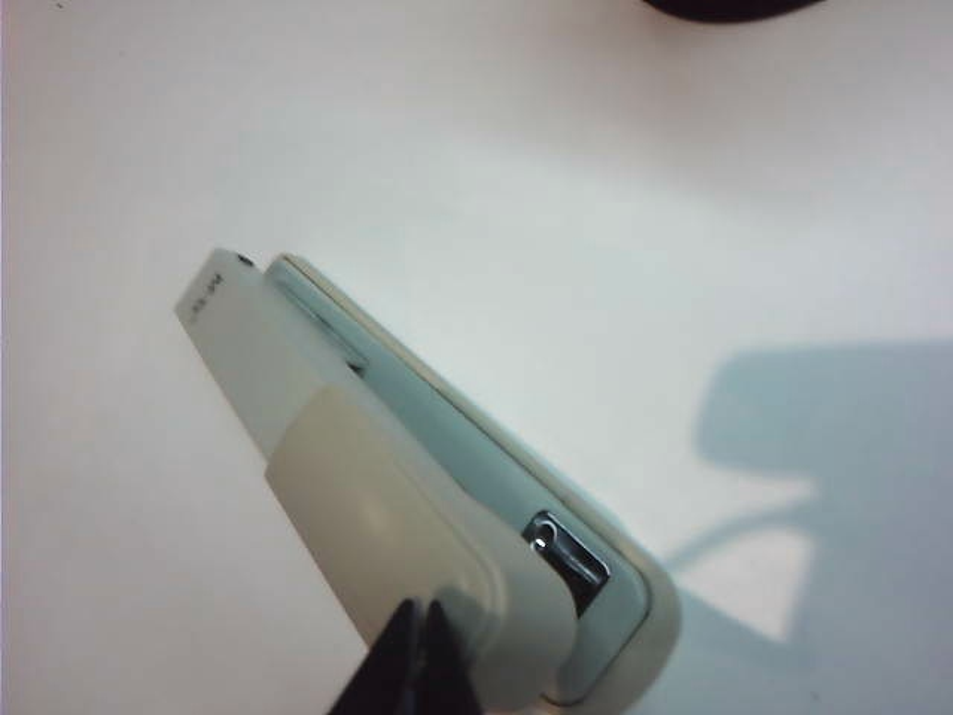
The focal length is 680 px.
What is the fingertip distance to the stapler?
1.1 inches
